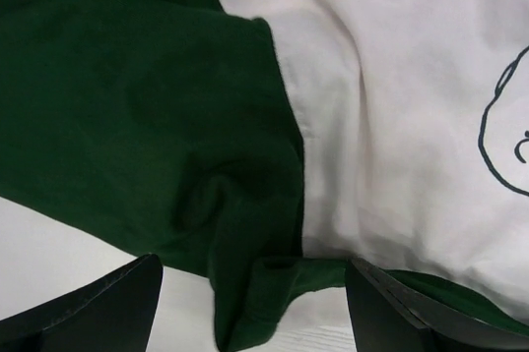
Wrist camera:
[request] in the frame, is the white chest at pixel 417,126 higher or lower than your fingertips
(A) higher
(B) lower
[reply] A
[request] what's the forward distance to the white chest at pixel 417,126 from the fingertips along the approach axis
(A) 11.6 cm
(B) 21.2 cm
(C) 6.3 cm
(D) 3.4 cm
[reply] C
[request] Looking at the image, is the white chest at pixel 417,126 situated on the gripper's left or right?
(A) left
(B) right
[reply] B
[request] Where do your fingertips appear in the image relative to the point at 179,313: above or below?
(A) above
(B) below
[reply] A
